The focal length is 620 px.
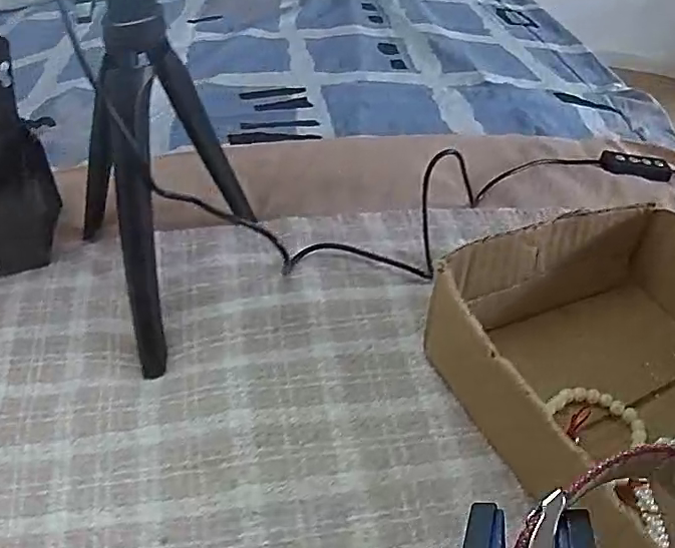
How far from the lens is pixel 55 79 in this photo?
622 millimetres

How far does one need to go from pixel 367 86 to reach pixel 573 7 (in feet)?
3.908

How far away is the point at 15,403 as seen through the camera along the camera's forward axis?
0.296m

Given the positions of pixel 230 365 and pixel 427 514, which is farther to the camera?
pixel 230 365

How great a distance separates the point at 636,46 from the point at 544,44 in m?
1.029

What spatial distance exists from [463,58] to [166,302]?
1.613ft

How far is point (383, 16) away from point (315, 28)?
105mm

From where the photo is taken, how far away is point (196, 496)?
0.260 metres

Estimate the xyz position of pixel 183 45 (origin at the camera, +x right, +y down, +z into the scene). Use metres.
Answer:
(-0.199, -0.273, 0.698)

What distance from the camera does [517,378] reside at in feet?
0.767

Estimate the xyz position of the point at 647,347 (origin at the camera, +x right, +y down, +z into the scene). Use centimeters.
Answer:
(17.9, 4.0, 32.4)

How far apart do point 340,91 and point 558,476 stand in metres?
0.465

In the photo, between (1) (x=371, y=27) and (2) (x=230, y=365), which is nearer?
(2) (x=230, y=365)

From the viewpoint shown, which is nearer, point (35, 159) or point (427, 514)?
point (427, 514)

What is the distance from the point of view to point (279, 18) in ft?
2.559

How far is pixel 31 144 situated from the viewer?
35.2 centimetres

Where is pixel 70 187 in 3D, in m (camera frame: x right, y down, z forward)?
(-0.207, -0.070, 0.439)

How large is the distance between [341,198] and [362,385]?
0.162 metres

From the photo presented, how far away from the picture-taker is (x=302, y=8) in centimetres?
81.4

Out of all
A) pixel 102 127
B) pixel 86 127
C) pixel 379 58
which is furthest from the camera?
pixel 379 58

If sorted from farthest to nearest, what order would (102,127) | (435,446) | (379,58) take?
1. (379,58)
2. (102,127)
3. (435,446)

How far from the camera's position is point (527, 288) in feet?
1.085

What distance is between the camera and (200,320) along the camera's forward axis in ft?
1.120
